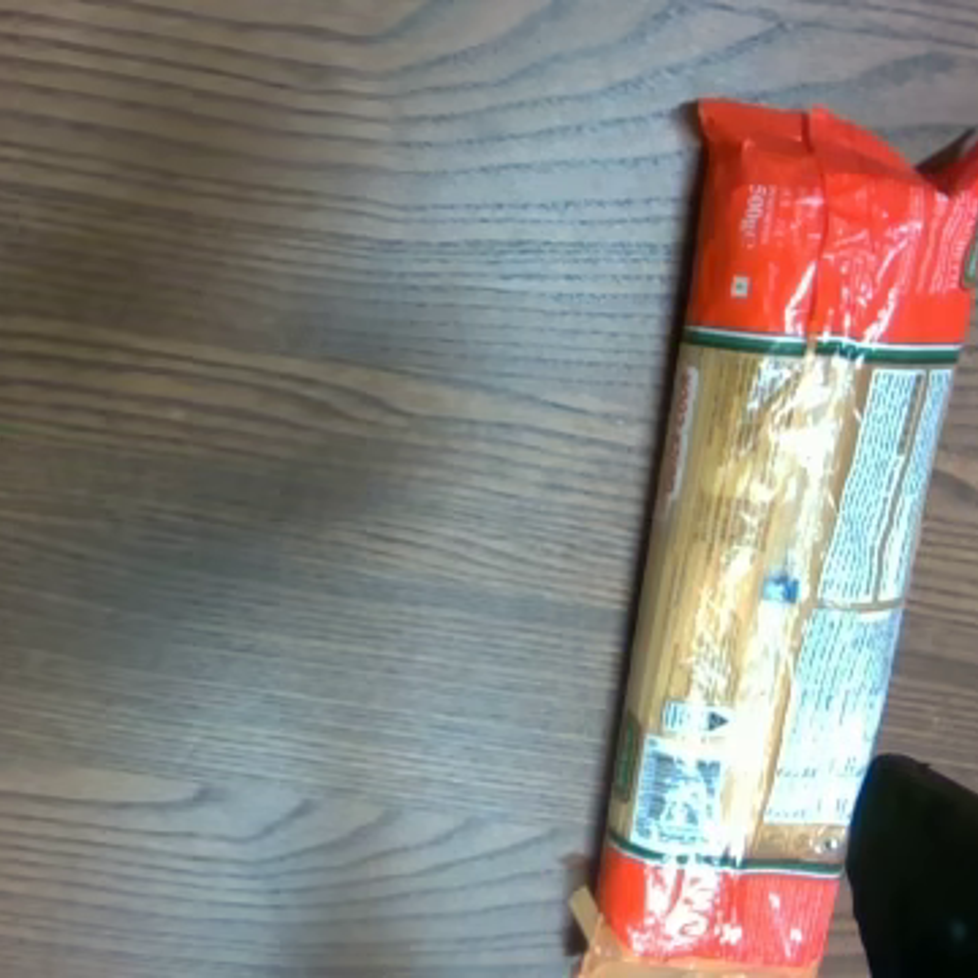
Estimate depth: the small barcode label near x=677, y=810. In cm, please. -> 30.0
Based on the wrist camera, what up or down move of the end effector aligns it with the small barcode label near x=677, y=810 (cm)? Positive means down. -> 15.8
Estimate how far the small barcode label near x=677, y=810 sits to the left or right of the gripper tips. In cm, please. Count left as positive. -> -10.5
